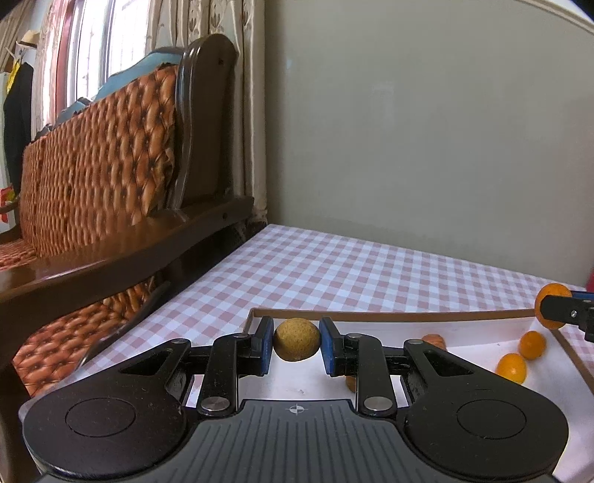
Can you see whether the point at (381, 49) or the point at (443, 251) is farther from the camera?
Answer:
point at (443, 251)
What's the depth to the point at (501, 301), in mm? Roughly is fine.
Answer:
322
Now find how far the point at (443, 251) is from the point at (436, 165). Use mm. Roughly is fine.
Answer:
164
